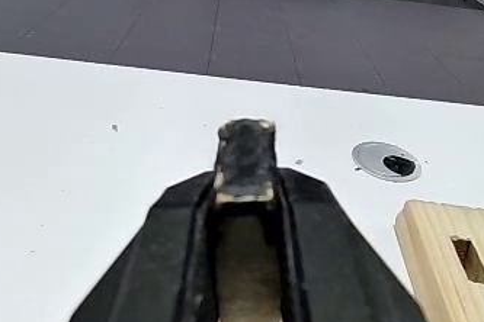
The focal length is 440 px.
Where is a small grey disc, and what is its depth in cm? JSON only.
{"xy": [385, 161], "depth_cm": 39.9}
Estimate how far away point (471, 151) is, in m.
0.444
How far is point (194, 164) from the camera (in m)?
0.352
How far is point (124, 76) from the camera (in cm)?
45.9
